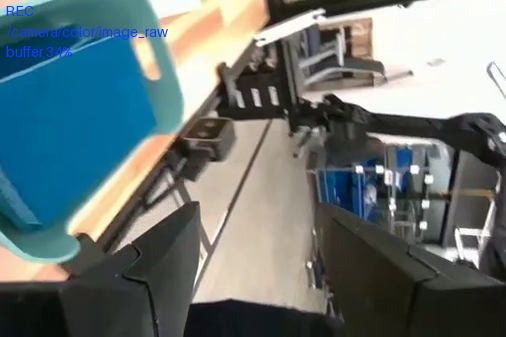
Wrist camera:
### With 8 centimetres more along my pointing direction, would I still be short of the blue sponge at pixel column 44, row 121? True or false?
false

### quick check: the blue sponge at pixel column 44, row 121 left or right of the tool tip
left

